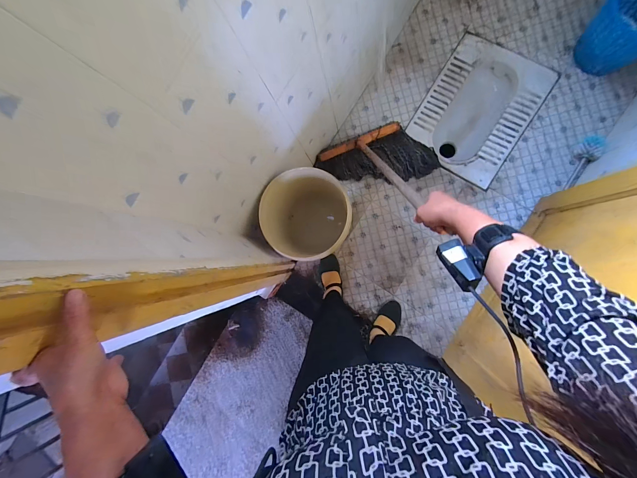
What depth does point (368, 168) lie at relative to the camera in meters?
1.315

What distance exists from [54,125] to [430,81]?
59.51 inches

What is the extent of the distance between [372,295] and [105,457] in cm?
111.4

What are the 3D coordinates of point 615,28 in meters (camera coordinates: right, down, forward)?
(1.200, -0.850, 1.129)

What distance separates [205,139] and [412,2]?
59.72 inches

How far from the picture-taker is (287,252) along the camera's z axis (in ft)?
3.796

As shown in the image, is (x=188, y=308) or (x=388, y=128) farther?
(x=388, y=128)

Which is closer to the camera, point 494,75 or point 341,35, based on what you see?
point 341,35

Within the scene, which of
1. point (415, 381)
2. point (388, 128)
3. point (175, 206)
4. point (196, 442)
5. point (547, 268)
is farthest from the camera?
point (196, 442)

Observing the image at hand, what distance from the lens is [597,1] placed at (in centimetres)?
133.1

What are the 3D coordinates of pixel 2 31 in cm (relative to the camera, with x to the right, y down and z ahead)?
(-32.5, -21.4, 28.7)

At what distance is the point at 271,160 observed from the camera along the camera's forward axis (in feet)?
3.086

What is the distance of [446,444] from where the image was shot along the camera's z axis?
20.5 centimetres

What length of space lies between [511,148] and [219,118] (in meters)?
1.317

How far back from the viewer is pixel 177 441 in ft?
4.590

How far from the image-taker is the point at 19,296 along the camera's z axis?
0.854 feet

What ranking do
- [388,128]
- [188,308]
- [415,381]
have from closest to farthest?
1. [415,381]
2. [188,308]
3. [388,128]

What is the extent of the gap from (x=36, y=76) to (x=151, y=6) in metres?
0.178

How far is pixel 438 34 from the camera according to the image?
1429 mm

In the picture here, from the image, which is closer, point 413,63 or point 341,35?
point 341,35

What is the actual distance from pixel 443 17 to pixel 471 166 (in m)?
0.816

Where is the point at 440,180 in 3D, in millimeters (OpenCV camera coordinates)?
(572, -276, 1305)

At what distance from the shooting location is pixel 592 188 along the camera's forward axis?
970 millimetres
